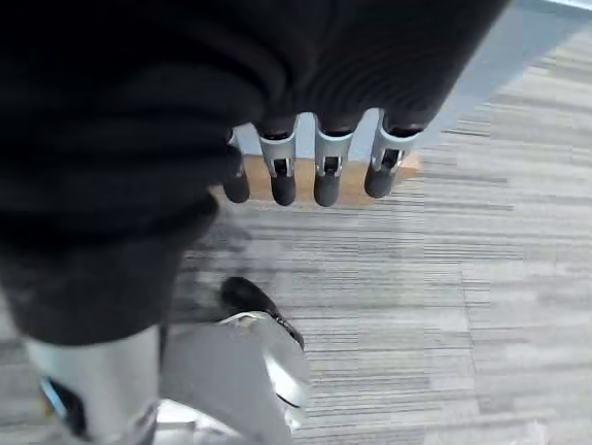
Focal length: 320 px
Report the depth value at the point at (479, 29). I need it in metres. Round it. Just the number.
0.07
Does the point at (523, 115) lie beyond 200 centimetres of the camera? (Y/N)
N
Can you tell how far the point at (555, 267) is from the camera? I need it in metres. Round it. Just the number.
0.72
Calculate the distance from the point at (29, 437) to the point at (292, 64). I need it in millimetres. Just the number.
739
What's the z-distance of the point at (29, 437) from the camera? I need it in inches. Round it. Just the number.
20
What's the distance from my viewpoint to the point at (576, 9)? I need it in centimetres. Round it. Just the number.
16
